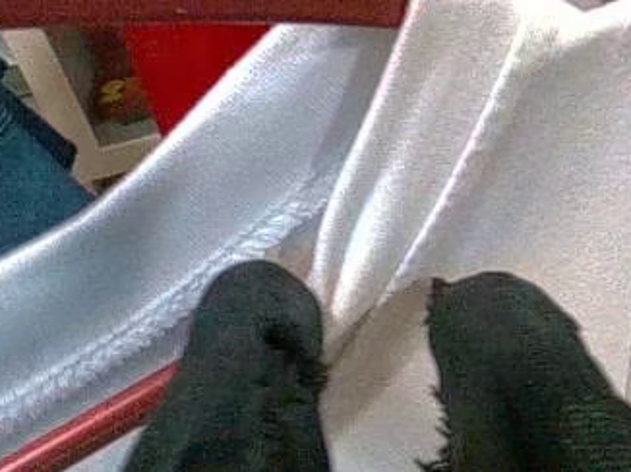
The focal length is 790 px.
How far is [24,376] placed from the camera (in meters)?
0.141

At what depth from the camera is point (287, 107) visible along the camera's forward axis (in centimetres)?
13.1

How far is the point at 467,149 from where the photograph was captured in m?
0.128

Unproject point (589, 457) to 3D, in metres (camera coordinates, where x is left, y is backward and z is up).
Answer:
(-0.022, -0.063, -0.018)

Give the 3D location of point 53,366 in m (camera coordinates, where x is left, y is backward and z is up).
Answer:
(0.047, -0.140, -0.024)

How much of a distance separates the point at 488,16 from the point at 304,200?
0.140 feet

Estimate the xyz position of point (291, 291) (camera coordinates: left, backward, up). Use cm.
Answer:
(0.3, -9.1, -0.6)

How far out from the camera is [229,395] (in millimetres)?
70

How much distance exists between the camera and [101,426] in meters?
0.134

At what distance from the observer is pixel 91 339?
140mm

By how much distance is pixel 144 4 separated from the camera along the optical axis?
0.391 ft

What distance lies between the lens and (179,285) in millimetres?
138

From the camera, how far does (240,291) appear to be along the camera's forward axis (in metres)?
0.092

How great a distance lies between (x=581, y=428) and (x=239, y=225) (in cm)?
8.1
